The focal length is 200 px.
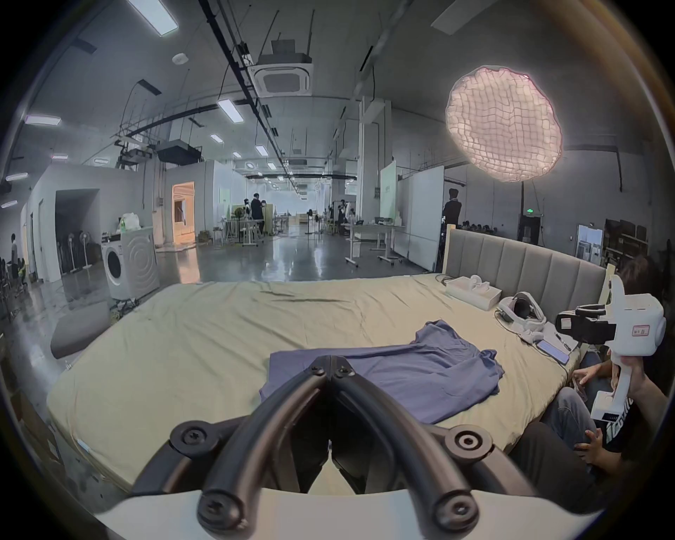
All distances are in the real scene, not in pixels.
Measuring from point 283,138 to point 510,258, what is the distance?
27.882 feet

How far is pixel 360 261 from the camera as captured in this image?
3933mm

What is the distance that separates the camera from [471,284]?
0.917 metres

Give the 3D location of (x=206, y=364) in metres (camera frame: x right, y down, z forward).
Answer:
(-0.367, 0.263, 0.442)

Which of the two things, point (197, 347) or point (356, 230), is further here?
point (356, 230)

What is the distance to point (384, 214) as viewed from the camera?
4.562 m

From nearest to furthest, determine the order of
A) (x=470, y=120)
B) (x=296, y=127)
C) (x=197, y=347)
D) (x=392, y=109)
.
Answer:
1. (x=197, y=347)
2. (x=470, y=120)
3. (x=392, y=109)
4. (x=296, y=127)

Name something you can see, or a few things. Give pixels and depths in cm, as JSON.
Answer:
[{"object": "blue short-sleeved shirt", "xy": [401, 372], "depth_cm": 47.6}]

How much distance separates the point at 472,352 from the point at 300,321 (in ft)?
2.037

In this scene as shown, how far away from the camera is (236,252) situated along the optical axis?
4.580 m

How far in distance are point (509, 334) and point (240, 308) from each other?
115.0cm

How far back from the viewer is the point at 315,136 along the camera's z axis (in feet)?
22.431

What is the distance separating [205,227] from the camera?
19.385 ft

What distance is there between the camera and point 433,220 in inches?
117.54

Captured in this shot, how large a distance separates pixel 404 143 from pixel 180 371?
8165 mm

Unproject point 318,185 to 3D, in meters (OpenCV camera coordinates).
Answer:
(-0.727, -3.197, 7.042)

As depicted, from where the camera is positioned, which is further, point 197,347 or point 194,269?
point 194,269

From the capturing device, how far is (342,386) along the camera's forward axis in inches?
3.15
